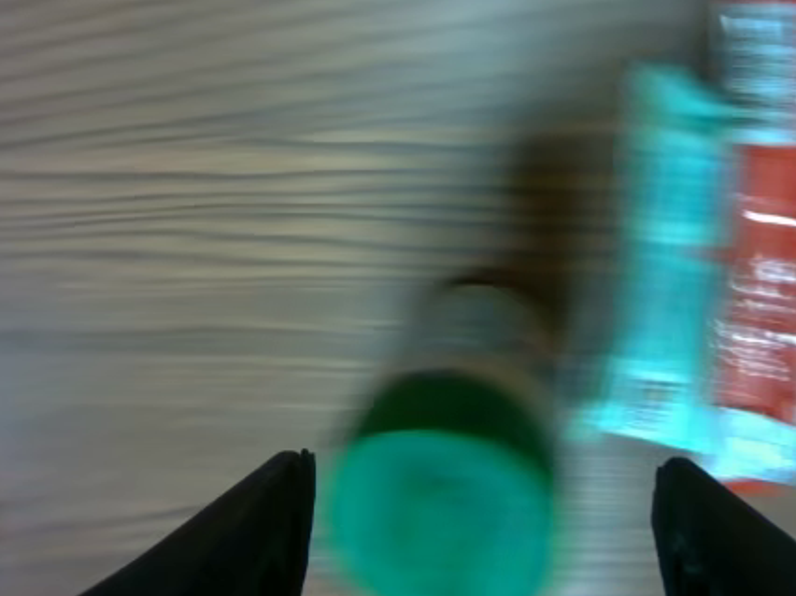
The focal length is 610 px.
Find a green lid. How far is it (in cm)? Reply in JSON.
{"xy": [441, 518], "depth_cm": 14.3}
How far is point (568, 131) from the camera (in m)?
0.19
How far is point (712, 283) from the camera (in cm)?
17.8
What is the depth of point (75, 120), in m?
0.21
